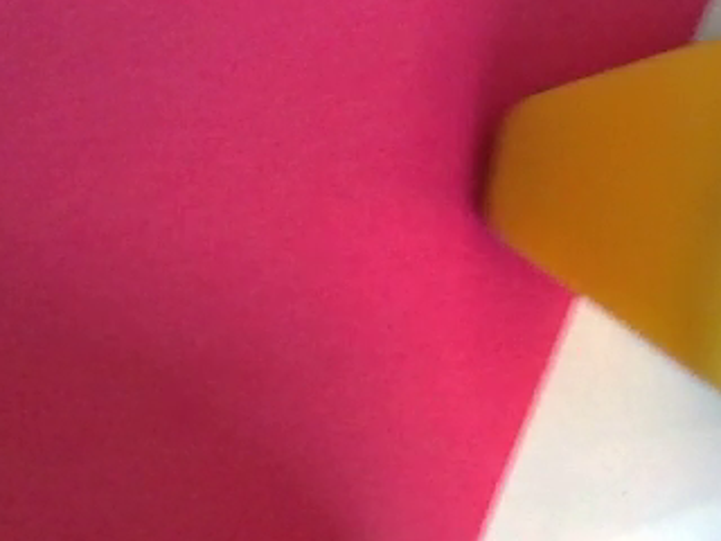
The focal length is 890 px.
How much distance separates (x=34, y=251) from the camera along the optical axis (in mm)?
77

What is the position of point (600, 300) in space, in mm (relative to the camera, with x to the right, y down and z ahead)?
(24, 3, 88)

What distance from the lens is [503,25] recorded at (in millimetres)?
108

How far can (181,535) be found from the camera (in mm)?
84

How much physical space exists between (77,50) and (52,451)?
0.035m

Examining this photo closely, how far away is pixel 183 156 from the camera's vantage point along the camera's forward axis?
0.279ft

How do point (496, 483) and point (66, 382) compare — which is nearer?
point (66, 382)

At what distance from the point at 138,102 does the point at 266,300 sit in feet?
0.072

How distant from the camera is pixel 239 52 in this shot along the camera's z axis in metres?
0.089

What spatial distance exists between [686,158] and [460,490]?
0.047m

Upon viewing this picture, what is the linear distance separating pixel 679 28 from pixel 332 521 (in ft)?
0.279

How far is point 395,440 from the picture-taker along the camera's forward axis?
0.099 m

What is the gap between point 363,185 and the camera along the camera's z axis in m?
0.097

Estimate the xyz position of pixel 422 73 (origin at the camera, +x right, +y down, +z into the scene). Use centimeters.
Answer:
(0.7, -2.2, 10.1)

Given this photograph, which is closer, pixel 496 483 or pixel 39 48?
pixel 39 48

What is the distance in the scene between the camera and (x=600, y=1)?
0.387 feet

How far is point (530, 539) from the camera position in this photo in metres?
0.111

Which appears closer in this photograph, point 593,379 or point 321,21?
point 321,21

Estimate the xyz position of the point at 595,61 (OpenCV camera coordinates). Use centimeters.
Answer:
(3.1, -2.7, 11.8)

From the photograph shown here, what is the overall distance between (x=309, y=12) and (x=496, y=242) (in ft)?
0.112

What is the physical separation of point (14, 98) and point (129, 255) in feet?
0.052
